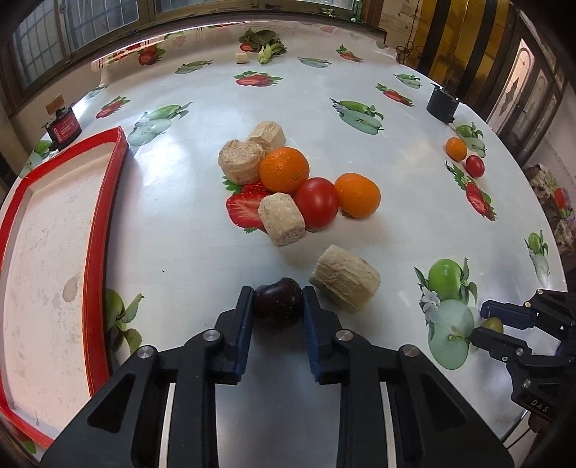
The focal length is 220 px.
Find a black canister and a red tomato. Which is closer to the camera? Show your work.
Black canister: pixel (442, 104), depth ≈ 27.4 cm
Red tomato: pixel (316, 195), depth ≈ 13.9 cm
Comparison: 13.9 < 27.4
Closer to the camera: red tomato
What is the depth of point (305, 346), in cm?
11.6
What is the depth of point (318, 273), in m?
0.12
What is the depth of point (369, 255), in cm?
14.8
